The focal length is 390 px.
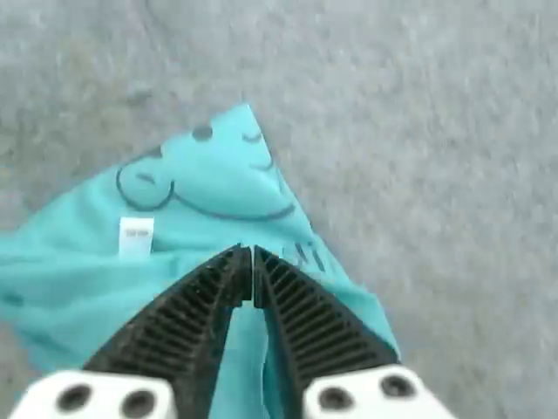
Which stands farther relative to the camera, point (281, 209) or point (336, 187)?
point (336, 187)

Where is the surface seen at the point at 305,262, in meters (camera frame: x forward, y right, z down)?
(0.185, 0.015, 0.027)

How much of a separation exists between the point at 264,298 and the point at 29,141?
0.144 metres

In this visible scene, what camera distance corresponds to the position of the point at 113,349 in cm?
8.6

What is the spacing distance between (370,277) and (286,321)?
4.63 inches

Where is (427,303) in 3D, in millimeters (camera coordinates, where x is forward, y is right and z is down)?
(210, 81, 52)

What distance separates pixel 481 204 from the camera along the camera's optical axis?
0.710 feet

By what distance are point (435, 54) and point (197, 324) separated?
195mm

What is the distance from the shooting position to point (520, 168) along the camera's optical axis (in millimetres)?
221

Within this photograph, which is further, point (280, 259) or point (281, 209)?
point (281, 209)

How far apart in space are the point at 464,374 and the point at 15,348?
0.222 metres

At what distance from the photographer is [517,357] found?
0.215 m

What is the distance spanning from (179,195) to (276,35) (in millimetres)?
97

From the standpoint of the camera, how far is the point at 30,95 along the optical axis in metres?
0.188

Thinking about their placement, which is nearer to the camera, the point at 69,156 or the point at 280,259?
the point at 280,259

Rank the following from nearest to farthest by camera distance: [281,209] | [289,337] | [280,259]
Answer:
[289,337]
[280,259]
[281,209]

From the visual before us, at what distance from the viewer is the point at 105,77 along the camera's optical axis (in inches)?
7.59

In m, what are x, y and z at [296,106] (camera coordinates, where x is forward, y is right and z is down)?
(0.204, 0.011, -0.051)

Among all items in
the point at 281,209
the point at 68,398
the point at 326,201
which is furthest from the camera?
the point at 326,201

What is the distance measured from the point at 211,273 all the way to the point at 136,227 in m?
0.074

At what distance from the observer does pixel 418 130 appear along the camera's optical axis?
21.3cm

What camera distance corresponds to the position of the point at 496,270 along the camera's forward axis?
0.708 ft

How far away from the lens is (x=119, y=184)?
0.179m
